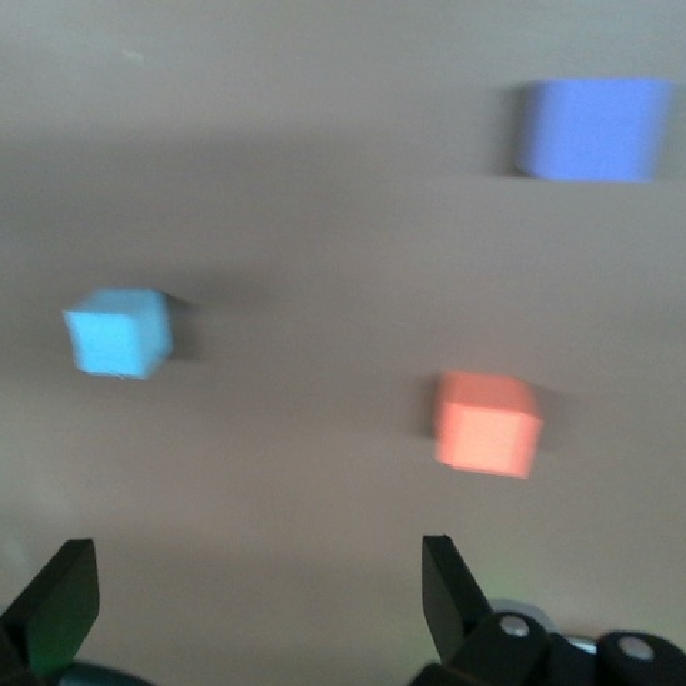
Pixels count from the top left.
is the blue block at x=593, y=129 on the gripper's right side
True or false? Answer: true
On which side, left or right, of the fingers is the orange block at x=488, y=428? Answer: right
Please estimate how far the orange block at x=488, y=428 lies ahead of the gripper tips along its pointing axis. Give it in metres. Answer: approximately 0.282 m
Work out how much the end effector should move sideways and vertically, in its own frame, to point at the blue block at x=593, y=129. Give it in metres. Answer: right: 0.199 m, up: 0.173 m
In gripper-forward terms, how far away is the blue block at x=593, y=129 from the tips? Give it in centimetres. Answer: approximately 20.0 cm
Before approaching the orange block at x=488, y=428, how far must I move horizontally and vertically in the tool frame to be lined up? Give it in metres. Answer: right: 0.170 m, down: 0.041 m
